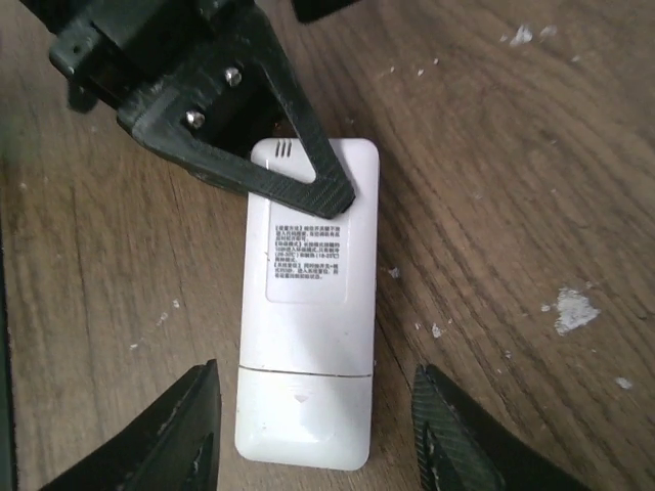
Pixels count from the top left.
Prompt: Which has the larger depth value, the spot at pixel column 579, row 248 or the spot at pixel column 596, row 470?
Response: The spot at pixel column 579, row 248.

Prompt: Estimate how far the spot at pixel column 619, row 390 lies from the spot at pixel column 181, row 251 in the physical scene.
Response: 20.9 cm.

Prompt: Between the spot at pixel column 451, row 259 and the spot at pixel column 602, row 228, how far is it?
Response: 7.0 cm.

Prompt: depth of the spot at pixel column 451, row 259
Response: 18.8 cm.

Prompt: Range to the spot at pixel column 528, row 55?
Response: 22.5 cm.

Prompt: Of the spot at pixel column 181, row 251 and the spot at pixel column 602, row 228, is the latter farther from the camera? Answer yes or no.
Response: No.

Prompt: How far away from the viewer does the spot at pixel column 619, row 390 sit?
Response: 15.7 cm.

